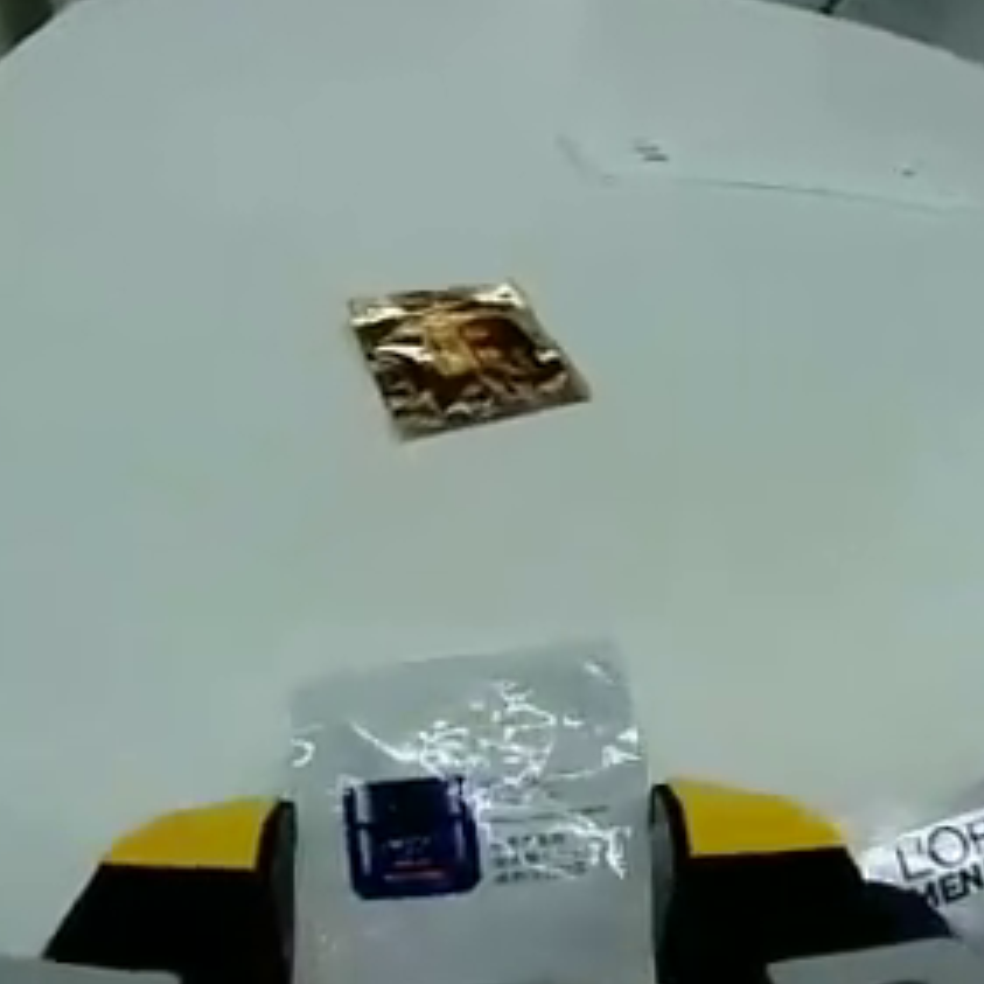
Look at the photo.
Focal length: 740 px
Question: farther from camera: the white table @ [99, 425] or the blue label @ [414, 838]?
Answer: The white table is further away.

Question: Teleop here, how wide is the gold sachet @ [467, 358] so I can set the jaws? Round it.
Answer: Probably around 6 centimeters.

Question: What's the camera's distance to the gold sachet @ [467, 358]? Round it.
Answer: 24 centimeters.

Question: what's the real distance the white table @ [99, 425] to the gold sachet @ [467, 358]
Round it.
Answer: About 12 centimeters.

